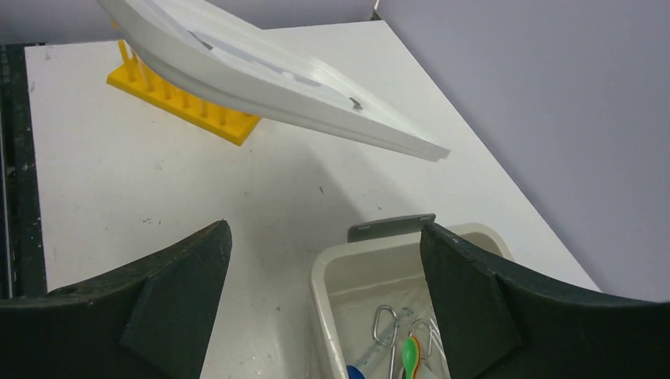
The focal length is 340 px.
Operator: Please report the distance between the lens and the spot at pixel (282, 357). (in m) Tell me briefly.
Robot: The camera sees the spot at pixel (282, 357) at a depth of 0.38 metres.
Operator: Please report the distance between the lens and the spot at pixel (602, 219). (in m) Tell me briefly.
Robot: The camera sees the spot at pixel (602, 219) at a depth of 0.51 metres.
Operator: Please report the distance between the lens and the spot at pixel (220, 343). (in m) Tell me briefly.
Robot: The camera sees the spot at pixel (220, 343) at a depth of 0.38 metres.
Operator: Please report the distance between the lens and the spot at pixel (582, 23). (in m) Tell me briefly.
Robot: The camera sees the spot at pixel (582, 23) at a depth of 0.47 metres.
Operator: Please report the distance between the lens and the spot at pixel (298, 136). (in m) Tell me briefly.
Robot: The camera sees the spot at pixel (298, 136) at a depth of 0.57 metres.
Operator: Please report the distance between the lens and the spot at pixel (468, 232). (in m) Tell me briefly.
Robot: The camera sees the spot at pixel (468, 232) at a depth of 0.35 metres.
